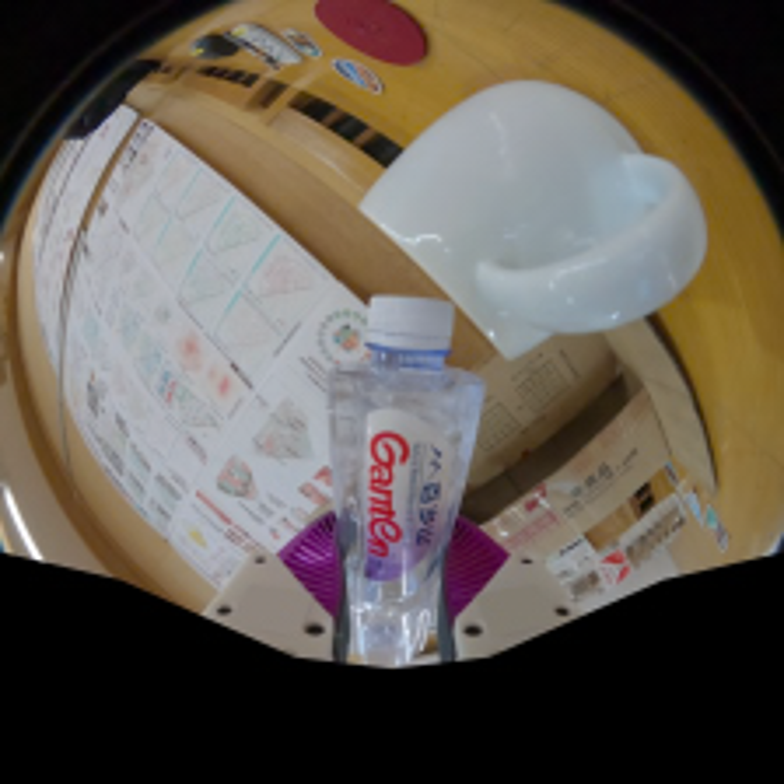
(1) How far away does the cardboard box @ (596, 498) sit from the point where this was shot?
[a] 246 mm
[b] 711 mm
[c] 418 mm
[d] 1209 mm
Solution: a
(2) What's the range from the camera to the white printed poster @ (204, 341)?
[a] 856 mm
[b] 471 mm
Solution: b
